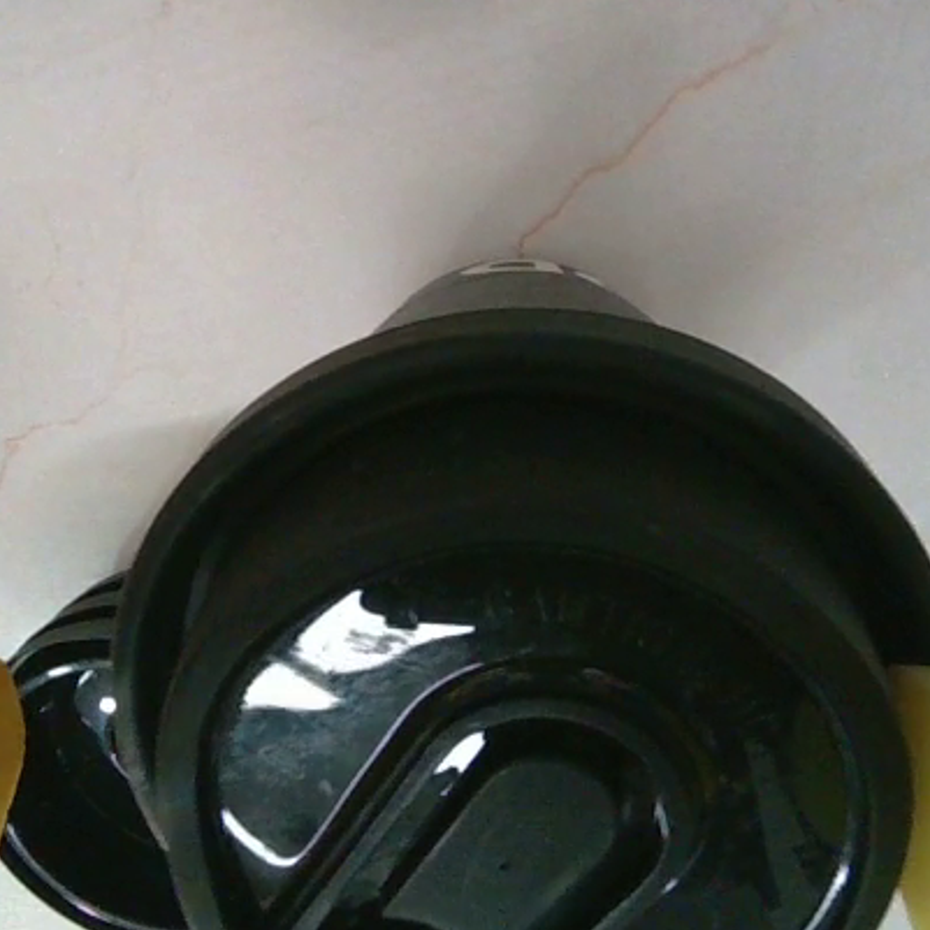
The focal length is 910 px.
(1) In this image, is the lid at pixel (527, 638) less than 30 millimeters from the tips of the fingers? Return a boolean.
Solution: True
